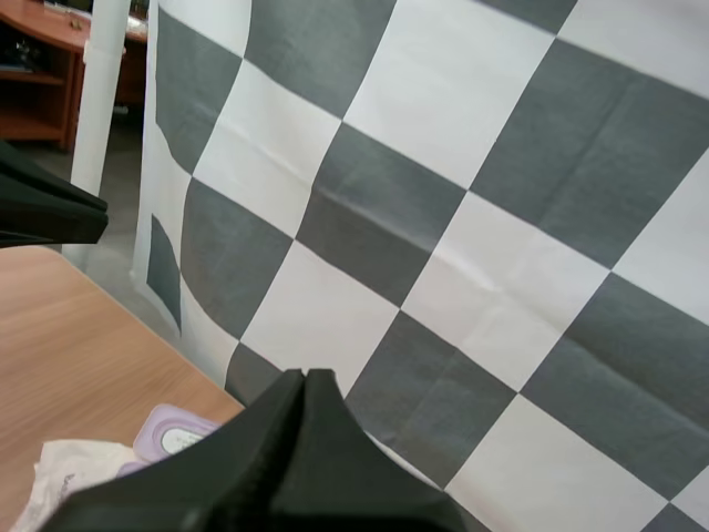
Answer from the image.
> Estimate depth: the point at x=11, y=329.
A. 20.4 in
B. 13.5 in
A. 20.4 in
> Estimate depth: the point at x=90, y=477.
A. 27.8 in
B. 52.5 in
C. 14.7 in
C. 14.7 in
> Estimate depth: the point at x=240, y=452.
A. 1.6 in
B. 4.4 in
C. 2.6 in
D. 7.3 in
C. 2.6 in
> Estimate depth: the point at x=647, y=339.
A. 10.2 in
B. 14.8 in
B. 14.8 in
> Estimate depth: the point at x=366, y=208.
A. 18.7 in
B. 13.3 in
A. 18.7 in
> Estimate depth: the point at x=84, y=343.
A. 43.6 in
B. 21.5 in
B. 21.5 in
